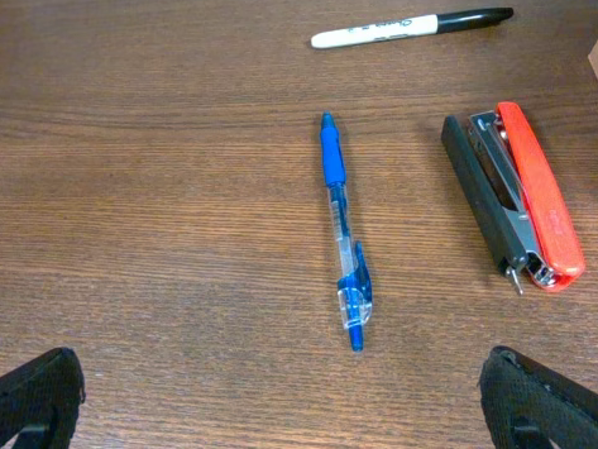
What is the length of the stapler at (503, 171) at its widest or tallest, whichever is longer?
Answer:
Roughly 10.1 centimetres
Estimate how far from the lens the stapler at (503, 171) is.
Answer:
Roughly 20.2 centimetres
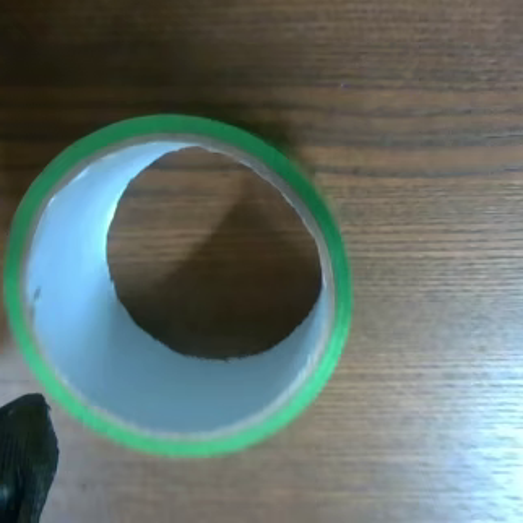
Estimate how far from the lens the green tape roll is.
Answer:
Roughly 15.9 centimetres
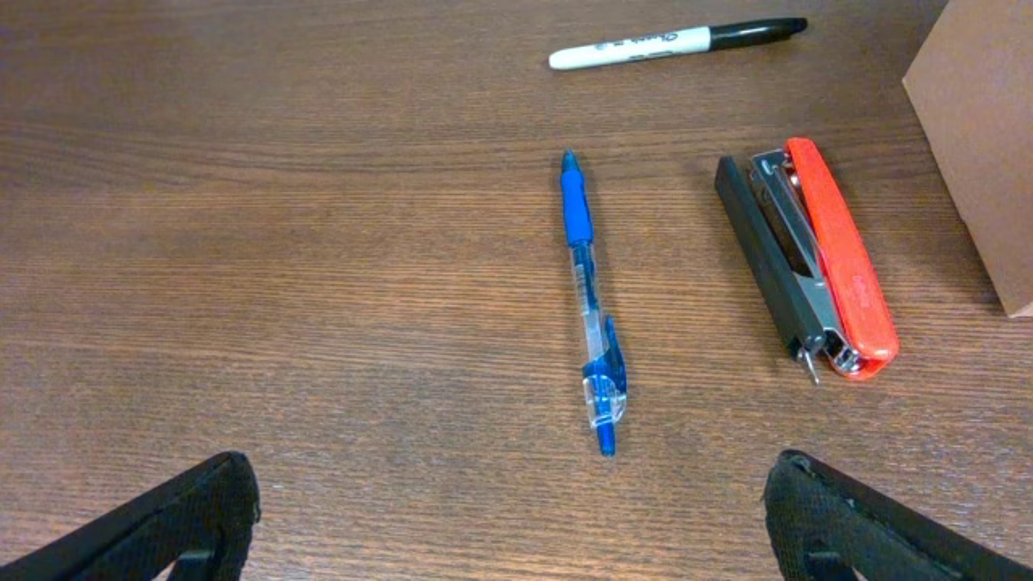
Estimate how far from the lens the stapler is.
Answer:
Roughly 20.8 centimetres
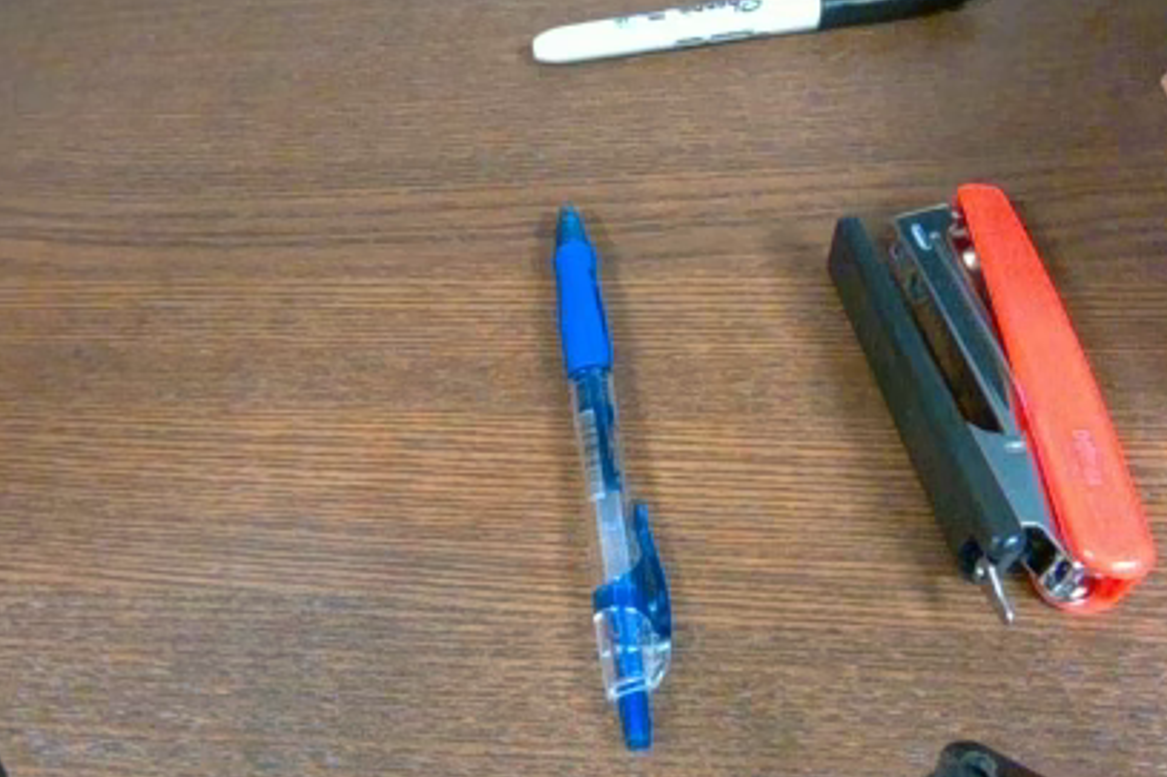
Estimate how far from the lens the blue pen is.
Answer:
Roughly 19.3 centimetres
